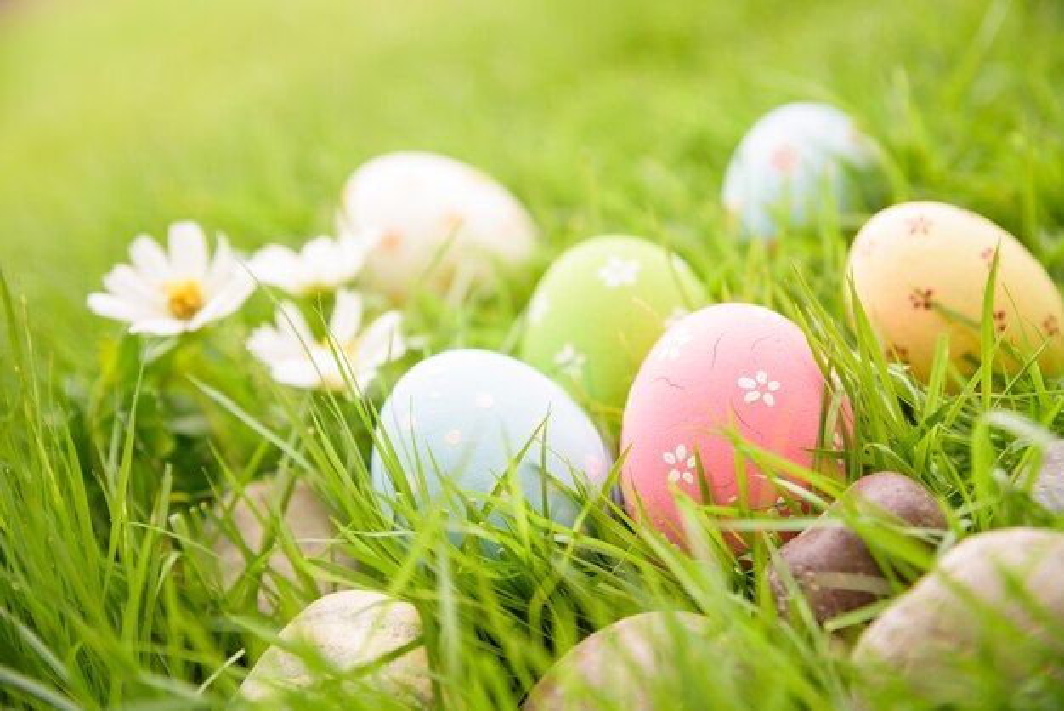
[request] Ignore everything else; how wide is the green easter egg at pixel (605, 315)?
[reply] 1.5 in
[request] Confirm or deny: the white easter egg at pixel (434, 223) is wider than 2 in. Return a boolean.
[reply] false
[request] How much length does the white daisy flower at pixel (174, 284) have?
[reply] 1.4 in
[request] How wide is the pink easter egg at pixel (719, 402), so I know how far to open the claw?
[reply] 1.6 in
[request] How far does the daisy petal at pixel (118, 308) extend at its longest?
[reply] 0.6 in
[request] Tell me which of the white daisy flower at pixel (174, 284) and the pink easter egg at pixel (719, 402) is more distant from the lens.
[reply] the white daisy flower
